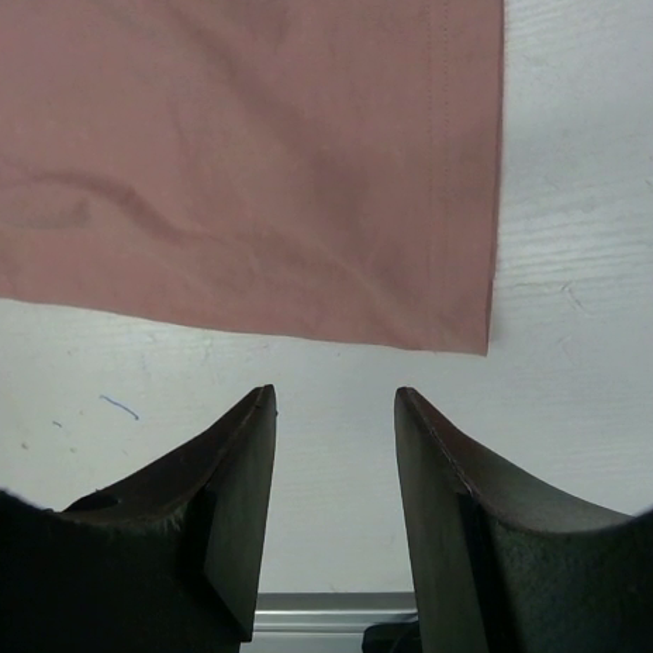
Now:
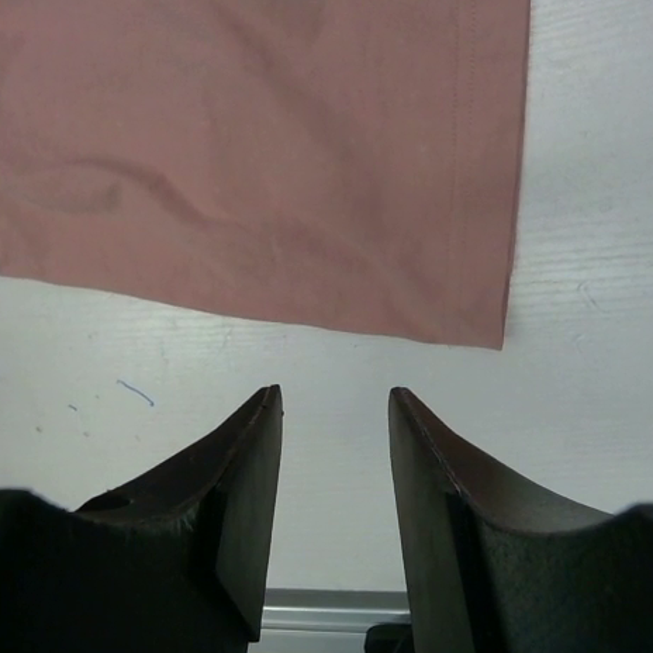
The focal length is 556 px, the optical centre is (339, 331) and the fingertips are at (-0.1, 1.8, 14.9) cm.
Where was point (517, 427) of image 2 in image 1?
[505, 429]
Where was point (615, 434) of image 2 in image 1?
[604, 433]
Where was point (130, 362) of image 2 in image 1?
[112, 377]
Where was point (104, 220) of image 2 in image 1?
[75, 236]
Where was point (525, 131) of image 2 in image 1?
[503, 131]
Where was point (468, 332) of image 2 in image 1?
[452, 338]
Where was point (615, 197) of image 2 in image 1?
[598, 196]
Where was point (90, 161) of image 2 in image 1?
[56, 176]
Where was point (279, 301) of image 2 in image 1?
[259, 313]
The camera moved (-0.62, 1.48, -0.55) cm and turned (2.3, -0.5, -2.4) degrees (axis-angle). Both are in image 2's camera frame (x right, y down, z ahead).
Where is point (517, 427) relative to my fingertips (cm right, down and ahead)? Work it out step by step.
Same point in image 1: (505, 429)
Lens distortion: small
Without the rotation = (505, 429) rotated by (-2.3, 0.5, 2.4) degrees = (507, 460)
Disparity in y = 460 - 427 = 33 px
Pixels from centre = 460 - 331 = 129 px
Depth = (focal length * move down - pixels from centre * move ahead) / disparity = (556 * 1.48 - 129 * (-0.55)) / 33 = (822.88 - (-70.95)) / 33 = 893.83 / 33 = 27.1 cm
Right of the camera = (x - centre x) * depth / focal length = (517 - 339) * 27.1 / 556 = 8.7 cm
Down from the camera = (y - centre y) * depth / focal length = (427 - 331) * 27.1 / 556 = 4.7 cm
Offset = (right, down, depth) - fingertips = (8.7, 4.7, 27.1) - (-0.1, 1.8, 14.9) = (8.8, 2.9, 12.2) cm
Between the fingers? no
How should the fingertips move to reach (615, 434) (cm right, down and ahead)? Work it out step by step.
Same point in image 1: (604, 433)
Lens distortion: small
Without the rotation = (604, 433) rotated by (-2.3, 0.5, 2.4) degrees = (607, 468)
Disparity in y = 468 - 434 = 34 px
Pixels from centre = 468 - 331 = 137 px
Depth = (focal length * move down - pixels from centre * move ahead) / disparity = (556 * 1.48 - 137 * (-0.55)) / 34 = (822.88 - (-75.35)) / 34 = 898.23 / 34 = 26.4 cm
Right of the camera ≈ 13.3 cm
Down from the camera ≈ 4.9 cm
Offset = (right, down, depth) - fingertips = (13.3, 4.9, 26.4) - (-0.1, 1.8, 14.9) = (13.4, 3.1, 11.5) cm
Between the fingers? no
